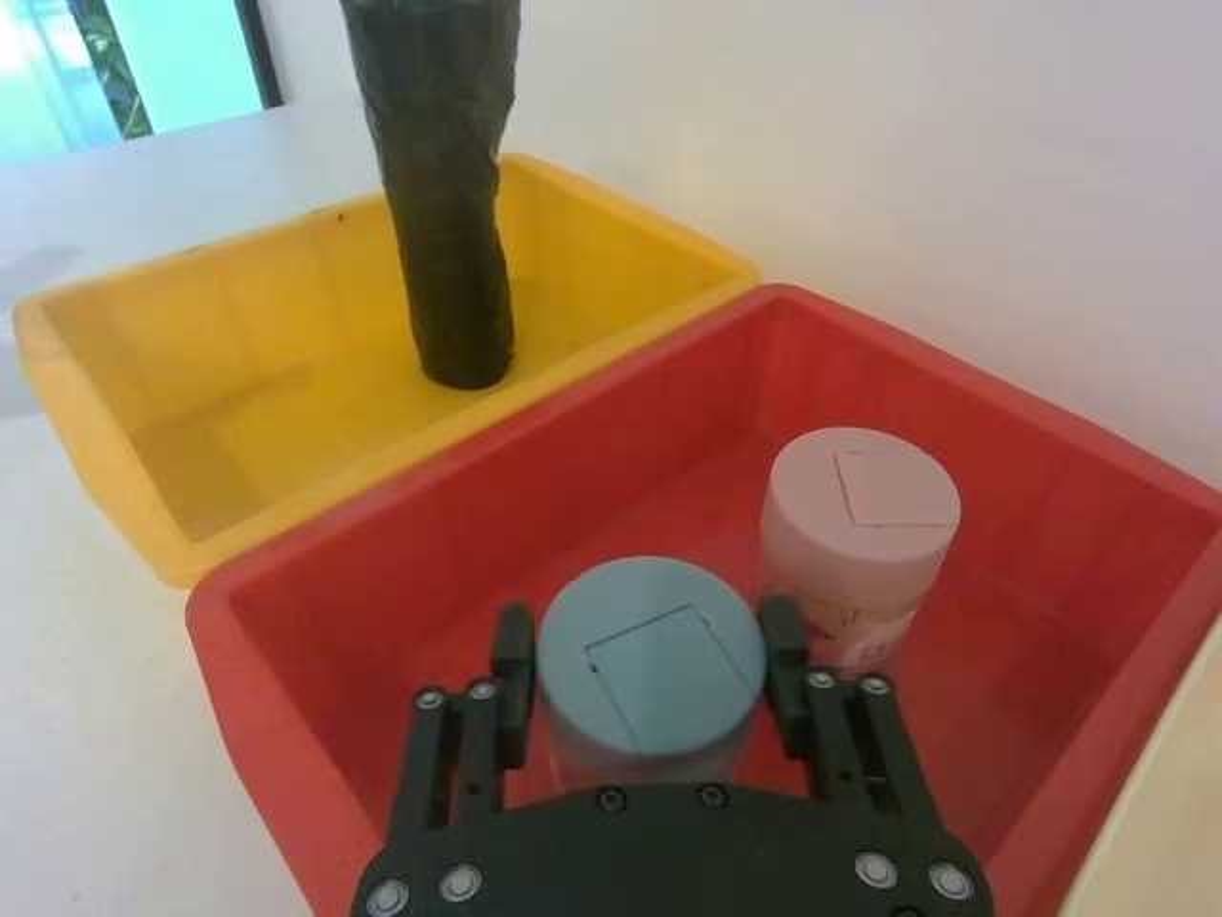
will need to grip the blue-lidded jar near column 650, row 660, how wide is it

4.9 cm

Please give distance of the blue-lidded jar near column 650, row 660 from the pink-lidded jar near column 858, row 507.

7.0 cm

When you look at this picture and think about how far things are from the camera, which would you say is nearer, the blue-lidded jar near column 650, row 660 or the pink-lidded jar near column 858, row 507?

the blue-lidded jar

